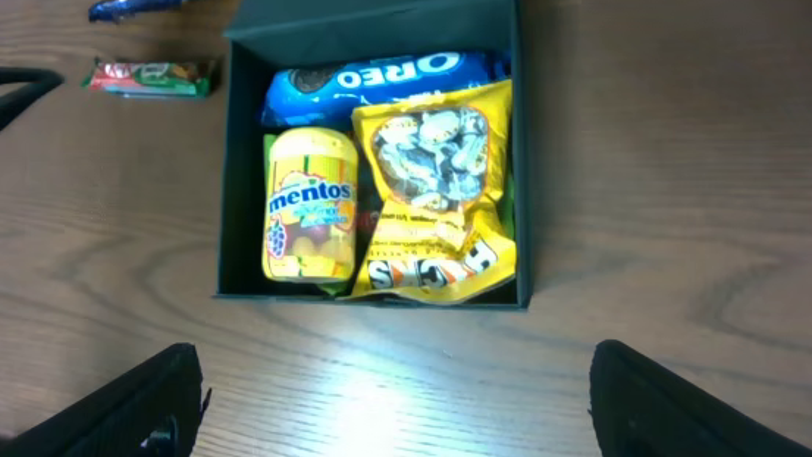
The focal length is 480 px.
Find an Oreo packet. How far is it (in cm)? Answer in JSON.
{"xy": [313, 96], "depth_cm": 34.5}
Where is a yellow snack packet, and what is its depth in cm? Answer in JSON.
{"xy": [441, 257], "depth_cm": 28.6}
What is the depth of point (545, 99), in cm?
33.9
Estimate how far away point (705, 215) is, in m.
0.299
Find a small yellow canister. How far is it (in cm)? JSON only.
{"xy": [313, 155], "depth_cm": 29.2}
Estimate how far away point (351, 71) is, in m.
0.339
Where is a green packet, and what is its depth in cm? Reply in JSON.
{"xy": [156, 80], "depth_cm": 42.0}
